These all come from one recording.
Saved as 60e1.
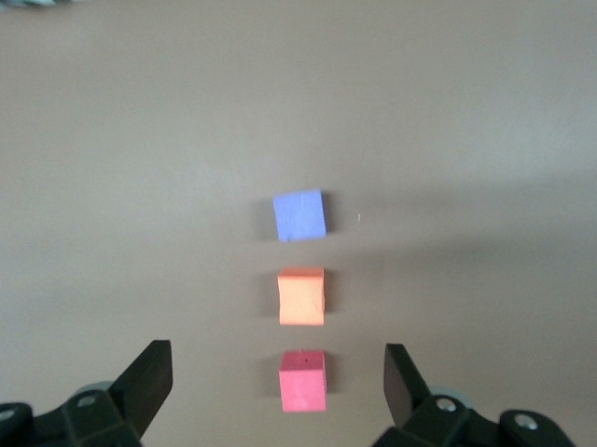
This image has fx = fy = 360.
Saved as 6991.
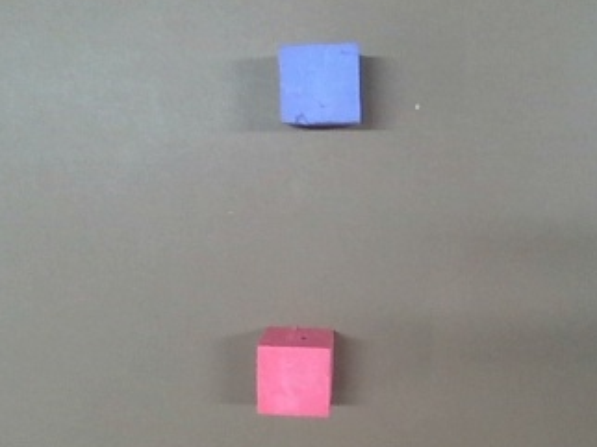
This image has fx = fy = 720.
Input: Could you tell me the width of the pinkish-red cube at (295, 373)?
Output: 6.4 centimeters.
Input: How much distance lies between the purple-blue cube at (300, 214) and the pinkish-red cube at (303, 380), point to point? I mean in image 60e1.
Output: 22.6 centimeters.
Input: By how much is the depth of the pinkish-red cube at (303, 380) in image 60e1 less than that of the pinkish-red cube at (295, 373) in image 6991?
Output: 10.0 centimeters.
